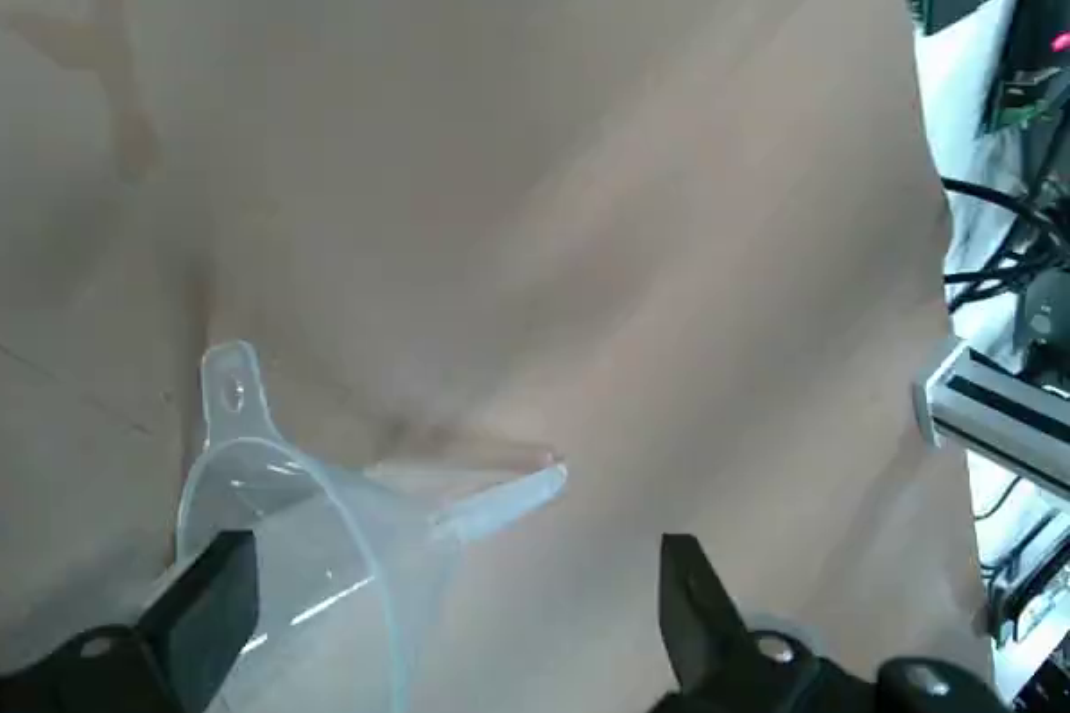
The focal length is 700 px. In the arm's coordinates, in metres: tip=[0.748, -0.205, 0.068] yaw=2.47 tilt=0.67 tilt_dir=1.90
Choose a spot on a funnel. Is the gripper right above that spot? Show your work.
Funnel: pixel (355, 556)
Where the gripper would land: (350, 406)
Offset right in the image ~ -0.006 m
Offset up in the image ~ -0.057 m
Image right, in the arm's axes = (cos(yaw), sin(yaw)) = (cos(2.47), sin(2.47)) = (-0.783, 0.622)
Image up, in the arm's axes = (-sin(yaw), cos(yaw)) = (-0.622, -0.783)
Move = offset right * image right + offset up * image up = -0.006 * (-0.783, 0.622) + (-0.057) * (-0.622, -0.783) = (0.040, 0.041) m
Goal = tip + move = (0.748, -0.205) + (0.040, 0.041) = (0.788, -0.164) m
Length of the move = sqrt(0.040**2 + 0.041**2) = 0.057 m
Lined up (within 0.02 m)? 0.057 >= 0.02, so no
